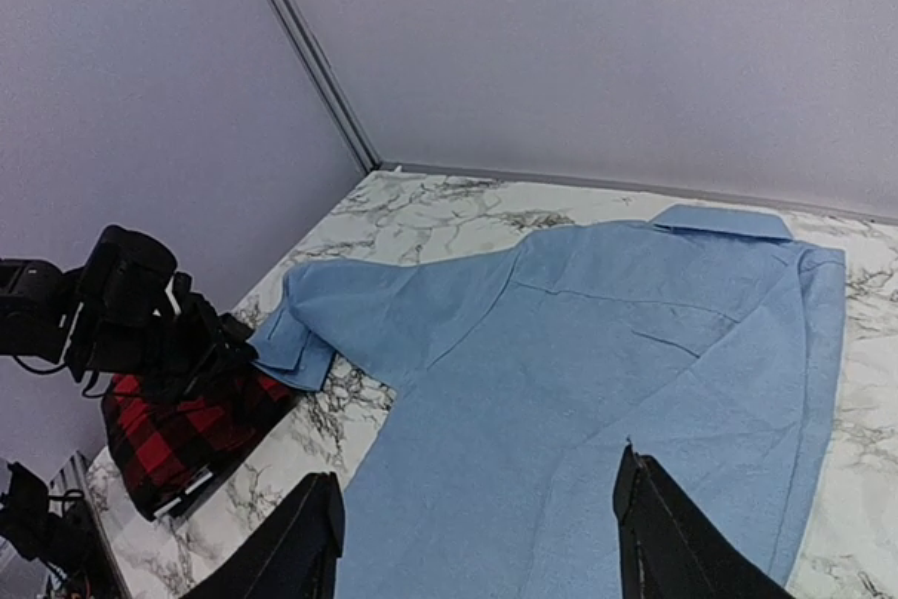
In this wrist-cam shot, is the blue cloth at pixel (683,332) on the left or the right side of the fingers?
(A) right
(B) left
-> A
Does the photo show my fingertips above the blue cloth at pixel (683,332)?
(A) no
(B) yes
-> A
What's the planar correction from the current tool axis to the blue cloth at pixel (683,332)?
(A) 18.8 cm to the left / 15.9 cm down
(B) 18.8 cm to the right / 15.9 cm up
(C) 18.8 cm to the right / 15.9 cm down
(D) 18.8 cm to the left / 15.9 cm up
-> C
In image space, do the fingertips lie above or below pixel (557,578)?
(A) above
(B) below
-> A
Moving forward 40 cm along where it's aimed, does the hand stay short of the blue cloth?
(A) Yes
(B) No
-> B
